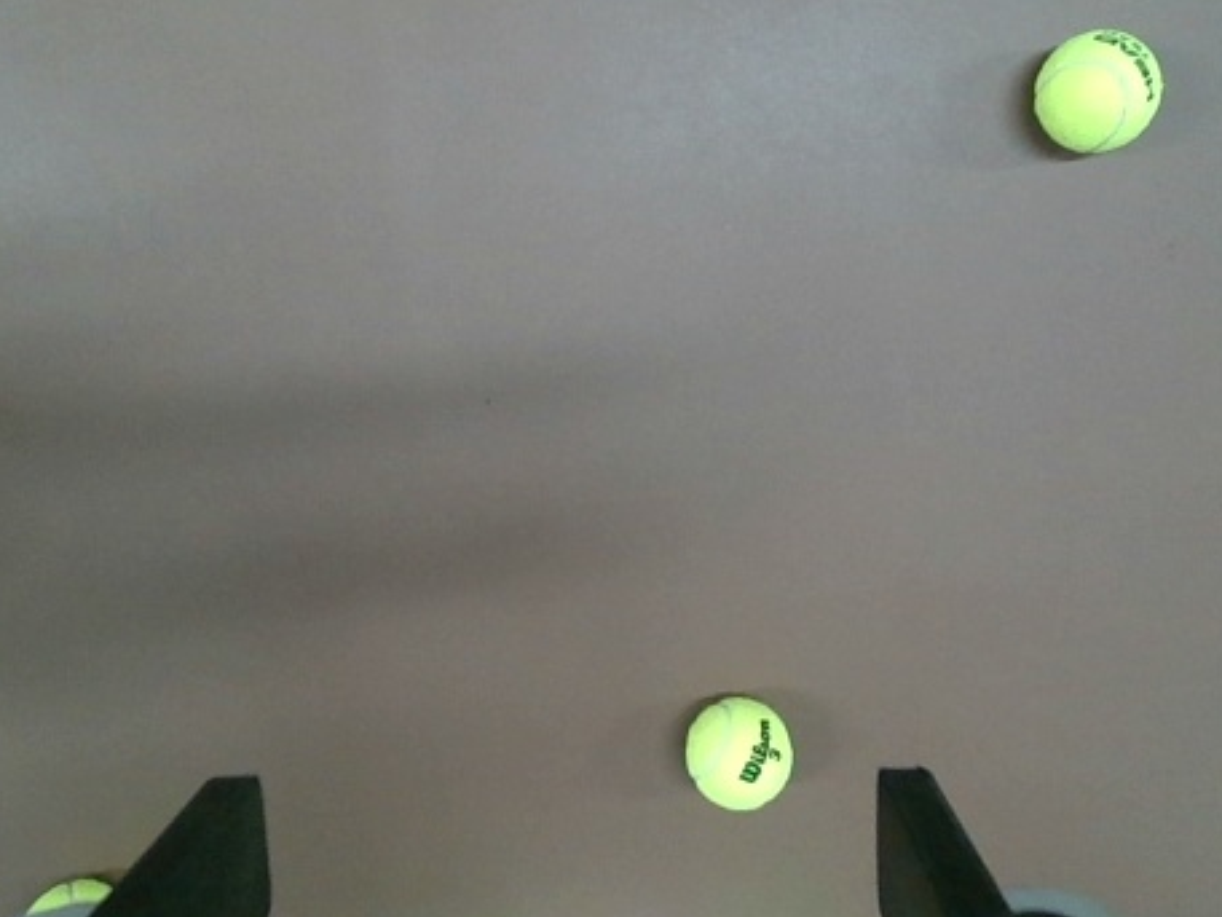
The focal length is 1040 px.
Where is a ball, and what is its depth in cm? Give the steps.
Pixel: (1097, 84)
Edges: (1098, 30), (1098, 151)
Span in pixels = 151 − 30 = 121 px
True span ≈ 6.5 cm
Depth = focal length × true span / span in pixels = 1040 × 6.5 / 121 = 55.9 cm
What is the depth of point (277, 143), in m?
0.617
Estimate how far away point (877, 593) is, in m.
0.679
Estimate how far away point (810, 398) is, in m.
0.652
